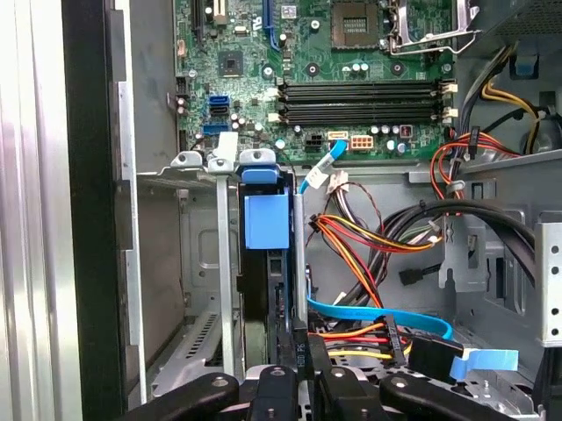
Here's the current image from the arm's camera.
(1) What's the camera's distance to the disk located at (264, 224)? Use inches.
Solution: 6.7 in
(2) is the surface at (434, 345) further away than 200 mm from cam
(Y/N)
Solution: N
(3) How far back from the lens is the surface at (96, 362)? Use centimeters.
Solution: 15.4 cm
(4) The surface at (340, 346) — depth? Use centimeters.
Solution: 16.2 cm
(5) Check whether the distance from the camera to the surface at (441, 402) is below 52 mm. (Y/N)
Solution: N
